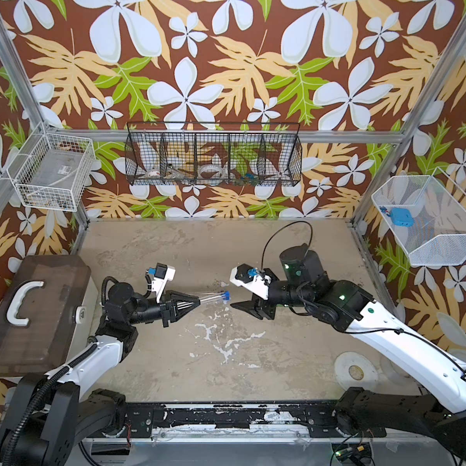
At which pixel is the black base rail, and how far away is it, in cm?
(153, 419), 75.8 cm
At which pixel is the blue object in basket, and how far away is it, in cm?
(400, 216), 87.1 cm
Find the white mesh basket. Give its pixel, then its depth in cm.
(437, 223), 82.3 cm
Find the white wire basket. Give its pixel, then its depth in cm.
(52, 171), 87.2 cm
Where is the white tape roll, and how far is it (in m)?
(351, 369), 0.838 m
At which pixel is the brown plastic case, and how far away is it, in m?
(32, 321), 0.722 m
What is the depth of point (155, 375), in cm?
83.6
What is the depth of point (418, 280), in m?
0.898
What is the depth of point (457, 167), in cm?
75.7
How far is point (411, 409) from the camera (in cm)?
51.5
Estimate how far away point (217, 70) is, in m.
0.804
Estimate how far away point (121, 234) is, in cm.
119.1
